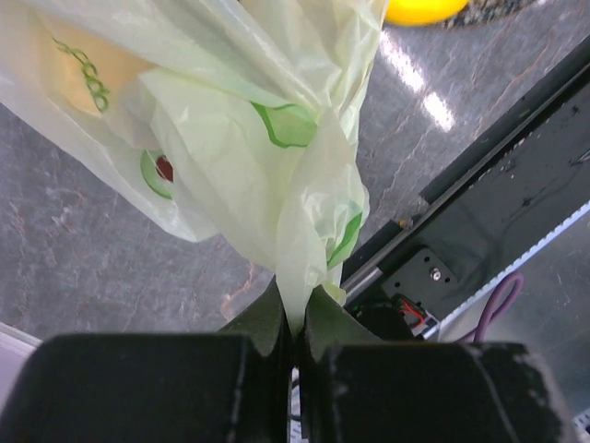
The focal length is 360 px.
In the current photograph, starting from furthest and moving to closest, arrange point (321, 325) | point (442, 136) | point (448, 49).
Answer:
1. point (442, 136)
2. point (448, 49)
3. point (321, 325)

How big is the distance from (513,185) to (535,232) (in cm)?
6.8

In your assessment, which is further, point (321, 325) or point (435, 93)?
point (435, 93)

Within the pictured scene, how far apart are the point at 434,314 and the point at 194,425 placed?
16.91 inches

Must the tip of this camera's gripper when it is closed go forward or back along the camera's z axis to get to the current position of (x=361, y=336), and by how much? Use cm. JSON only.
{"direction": "back", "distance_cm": 7.1}

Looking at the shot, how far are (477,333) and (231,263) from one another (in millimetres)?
229

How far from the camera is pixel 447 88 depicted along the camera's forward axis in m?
0.31

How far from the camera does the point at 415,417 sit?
3.0cm

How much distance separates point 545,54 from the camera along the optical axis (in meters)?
0.31

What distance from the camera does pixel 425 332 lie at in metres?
0.43

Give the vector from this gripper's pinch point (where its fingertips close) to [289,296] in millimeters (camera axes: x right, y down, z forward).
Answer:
(-2, 2, -47)

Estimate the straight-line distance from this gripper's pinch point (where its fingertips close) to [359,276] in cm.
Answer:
24.2

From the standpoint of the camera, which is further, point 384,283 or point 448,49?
point 384,283

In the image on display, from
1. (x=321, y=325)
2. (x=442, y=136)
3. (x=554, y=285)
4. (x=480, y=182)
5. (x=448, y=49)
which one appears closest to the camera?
(x=321, y=325)

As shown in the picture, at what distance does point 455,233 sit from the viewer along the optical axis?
375 mm

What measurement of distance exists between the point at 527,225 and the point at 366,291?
18.6 centimetres

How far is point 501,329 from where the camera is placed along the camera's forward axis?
17.62 inches

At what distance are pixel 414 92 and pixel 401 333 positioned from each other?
0.21m

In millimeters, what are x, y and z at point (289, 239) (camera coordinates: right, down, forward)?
(-3, 5, 100)

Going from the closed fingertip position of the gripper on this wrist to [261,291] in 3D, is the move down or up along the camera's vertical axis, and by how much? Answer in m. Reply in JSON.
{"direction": "down", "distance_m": 0.051}

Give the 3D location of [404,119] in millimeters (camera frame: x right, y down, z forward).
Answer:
(91, -90, 315)

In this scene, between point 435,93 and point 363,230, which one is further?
point 363,230

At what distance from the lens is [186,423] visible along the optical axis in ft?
0.10

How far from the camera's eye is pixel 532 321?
45.1 cm

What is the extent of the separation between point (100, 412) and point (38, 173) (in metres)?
0.33

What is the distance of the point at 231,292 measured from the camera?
0.36m

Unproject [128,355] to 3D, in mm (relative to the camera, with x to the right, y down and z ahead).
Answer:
(-16, 12, 33)
